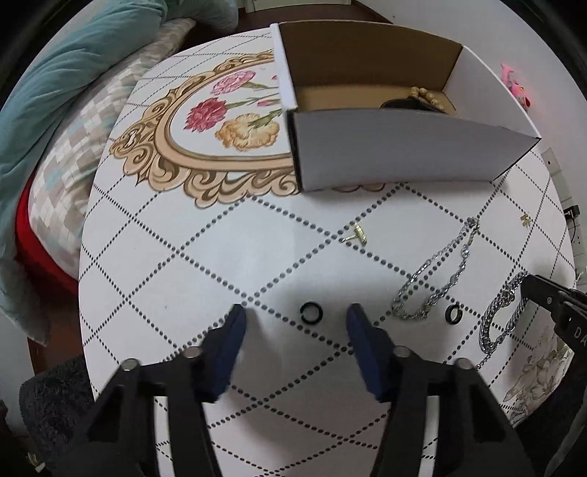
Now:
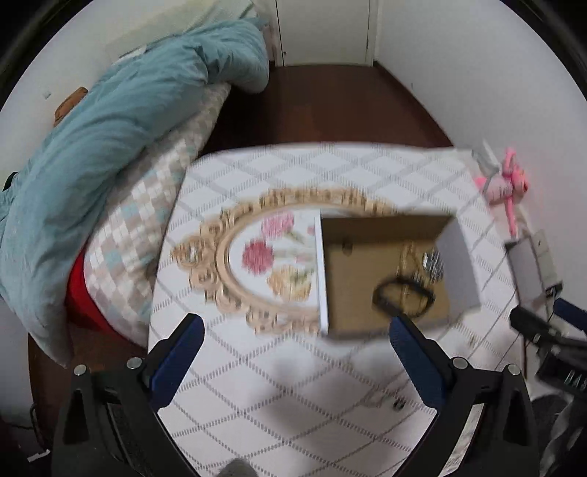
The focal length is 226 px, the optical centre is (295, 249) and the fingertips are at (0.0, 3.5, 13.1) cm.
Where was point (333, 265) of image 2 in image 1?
[309, 96]
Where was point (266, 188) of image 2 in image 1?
[222, 61]
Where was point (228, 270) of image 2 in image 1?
[168, 139]
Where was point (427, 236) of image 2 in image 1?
[433, 87]
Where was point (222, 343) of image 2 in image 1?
[151, 232]
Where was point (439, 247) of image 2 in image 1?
[451, 96]
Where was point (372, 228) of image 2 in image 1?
[358, 45]
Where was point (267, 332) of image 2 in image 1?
[213, 199]
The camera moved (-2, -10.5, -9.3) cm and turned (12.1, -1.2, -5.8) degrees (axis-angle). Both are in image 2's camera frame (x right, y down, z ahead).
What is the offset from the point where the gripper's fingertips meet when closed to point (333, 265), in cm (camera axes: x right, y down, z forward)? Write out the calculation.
Same point in image 1: (309, 96)
Lens distortion: too large to triangulate
Depth by eye ≈ 27.6 cm
Right of the camera = (x − centre x) × depth ÷ focal length = (333 − 295) × 27.6 ÷ 226 = 4.6 cm
Down from the camera = (y − centre y) × depth ÷ focal length = (265 − 249) × 27.6 ÷ 226 = 2.0 cm
From the fingertips = (right, down, depth) − fingertips = (4.6, 2.0, 27.6) − (0.0, 3.5, 13.1) = (4.6, -1.5, 14.5) cm
Between the fingers? no
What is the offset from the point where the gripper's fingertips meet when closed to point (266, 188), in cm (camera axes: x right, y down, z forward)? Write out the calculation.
Same point in image 1: (222, 61)
Lens distortion: too large to triangulate
Depth by eye ≈ 33.8 cm
Right of the camera ≈ -4.5 cm
Down from the camera ≈ -9.4 cm
From the fingertips = (right, down, depth) − fingertips = (-4.5, -9.4, 33.8) − (0.0, 3.5, 13.1) = (-4.5, -12.9, 20.7) cm
Between the fingers? no
